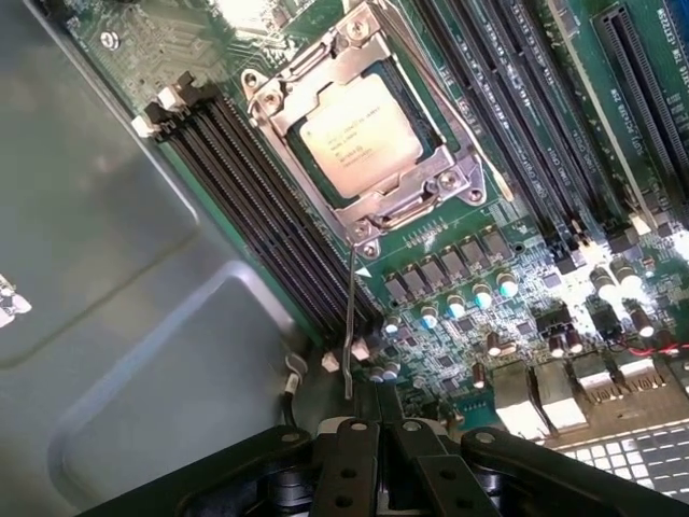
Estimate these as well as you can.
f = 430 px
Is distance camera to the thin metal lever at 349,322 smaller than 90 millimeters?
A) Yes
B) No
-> B)
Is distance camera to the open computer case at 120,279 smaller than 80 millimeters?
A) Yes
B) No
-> B)
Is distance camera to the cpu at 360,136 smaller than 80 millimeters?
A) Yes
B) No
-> B)
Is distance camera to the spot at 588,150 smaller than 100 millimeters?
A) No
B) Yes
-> A)
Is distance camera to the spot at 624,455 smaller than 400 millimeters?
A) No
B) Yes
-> B)
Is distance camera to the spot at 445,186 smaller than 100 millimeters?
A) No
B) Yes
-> A)
